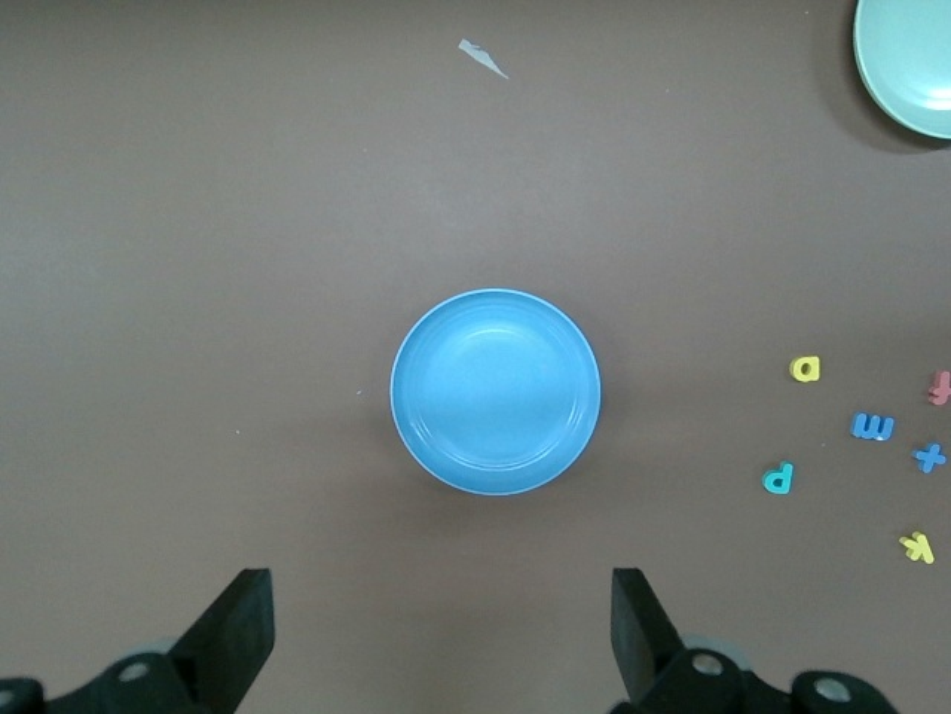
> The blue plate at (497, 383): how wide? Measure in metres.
0.196 metres
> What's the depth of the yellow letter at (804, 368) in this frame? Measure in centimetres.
55.4 centimetres
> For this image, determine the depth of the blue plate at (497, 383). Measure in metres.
0.557 metres
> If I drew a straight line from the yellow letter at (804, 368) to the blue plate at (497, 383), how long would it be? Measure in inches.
11.7 inches
